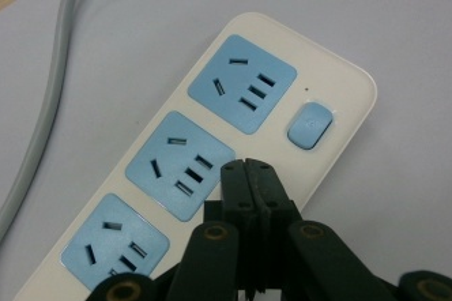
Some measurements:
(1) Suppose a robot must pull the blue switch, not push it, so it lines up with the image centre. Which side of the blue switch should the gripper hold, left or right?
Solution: Left.
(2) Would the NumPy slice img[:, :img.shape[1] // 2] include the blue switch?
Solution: No.
